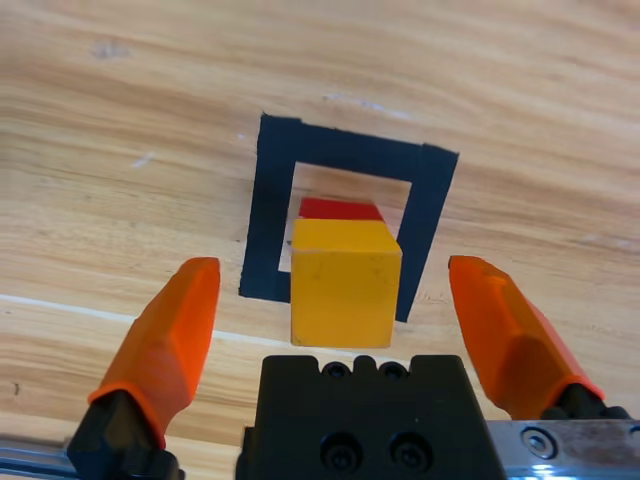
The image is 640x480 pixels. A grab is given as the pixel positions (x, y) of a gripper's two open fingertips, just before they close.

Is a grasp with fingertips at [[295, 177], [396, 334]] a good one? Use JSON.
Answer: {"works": true}

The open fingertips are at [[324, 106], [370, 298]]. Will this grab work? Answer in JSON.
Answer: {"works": false, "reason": "finger_hits_object"}

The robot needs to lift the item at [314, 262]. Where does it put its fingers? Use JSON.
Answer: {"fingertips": [[271, 265], [408, 270]]}

